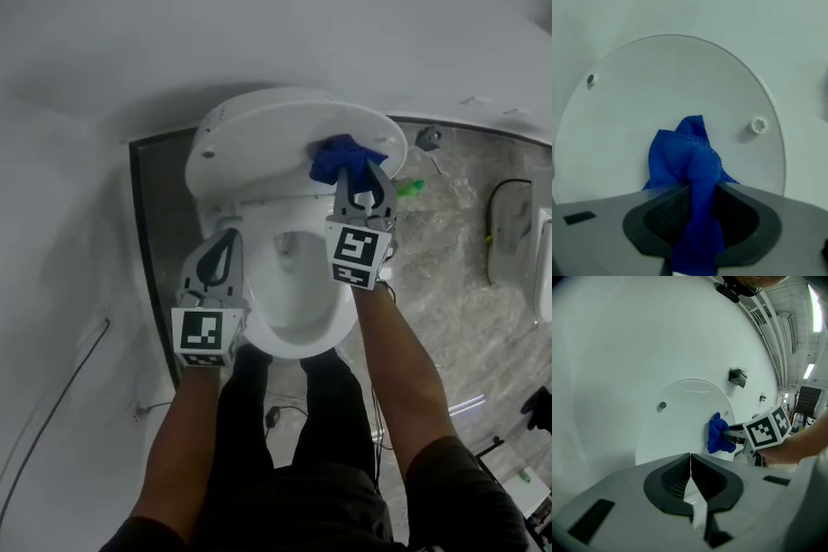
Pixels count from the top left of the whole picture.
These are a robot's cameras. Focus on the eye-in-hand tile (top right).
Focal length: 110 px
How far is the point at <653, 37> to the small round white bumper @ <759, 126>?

As the crow flies, the point at <653, 37> to the small round white bumper @ <759, 126> is 189 mm.

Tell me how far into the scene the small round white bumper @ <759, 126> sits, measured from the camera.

The depth of the small round white bumper @ <759, 126> is 96 mm.

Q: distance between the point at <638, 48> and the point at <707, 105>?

Between the point at <638, 48> and the point at <707, 105>, the distance is 139 mm.

